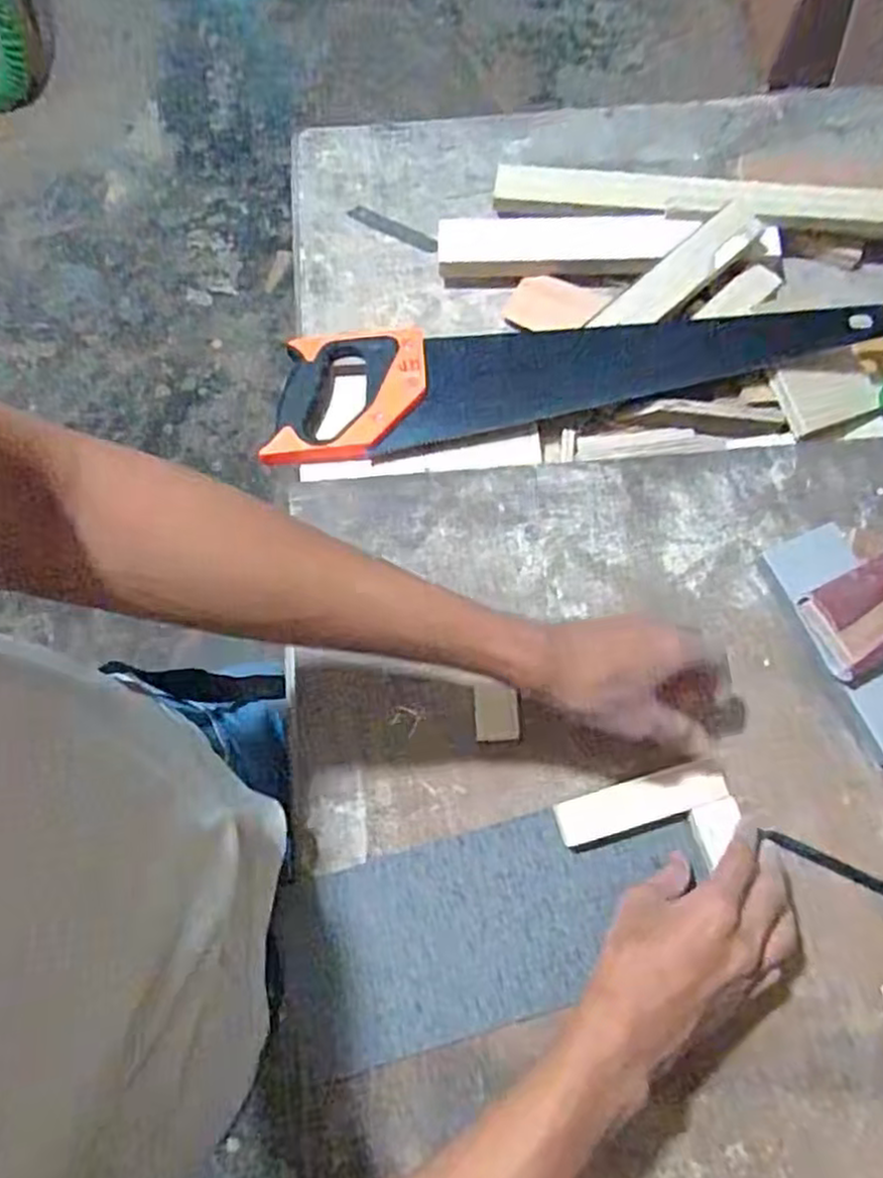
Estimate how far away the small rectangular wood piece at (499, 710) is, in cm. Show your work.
Endpoints: (496, 684), (496, 743)
Real span ≈ 4.3 cm
Apparent span = 743 - 684 = 59 px
Focal length ≈ 740 px
Distance from the camera = focal length · real span / apparent span = 740 · 4.3 / 59 = 53.9 cm
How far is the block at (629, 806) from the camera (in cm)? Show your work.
Endpoints: (559, 830), (722, 774)
Real span ≈ 11.8 cm
Apparent span = √((722 - 559)² + (830 - 774)²) = 172 px
Distance from the camera = focal length · real span / apparent span = 740 · 11.8 / 172 = 50.8 cm
